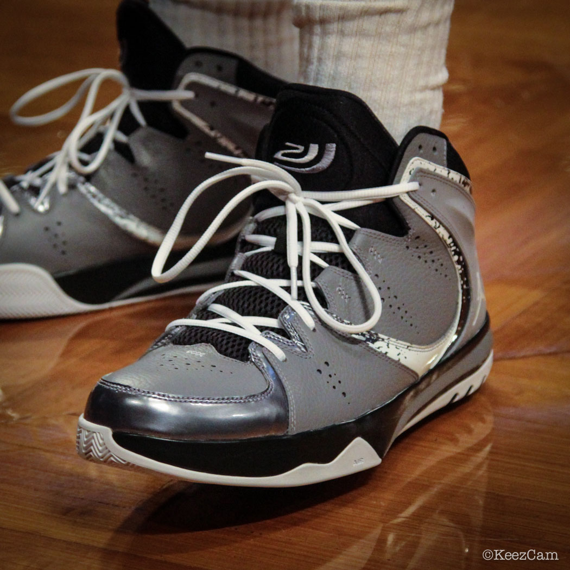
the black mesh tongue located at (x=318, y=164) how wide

9.7 centimeters or so.

